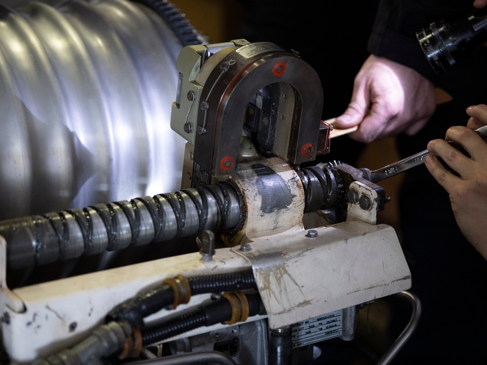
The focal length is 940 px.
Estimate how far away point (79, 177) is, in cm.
116.6
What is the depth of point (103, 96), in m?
1.194
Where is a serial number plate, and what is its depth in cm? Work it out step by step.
Pixel: (317, 329)
Endpoints: (292, 338), (341, 319)
Size in pixels = sqrt((341 - 292)^2 + (338 - 319)^2) = 53 px
Real size ≈ 5.8 cm
Depth = focal length * real size / size in pixels = 940 * 5.8 / 53 = 102.9 cm
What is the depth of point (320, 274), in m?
0.988
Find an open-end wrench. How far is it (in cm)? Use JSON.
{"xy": [416, 159], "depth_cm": 110.3}
